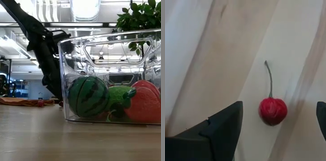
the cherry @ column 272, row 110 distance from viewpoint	11cm
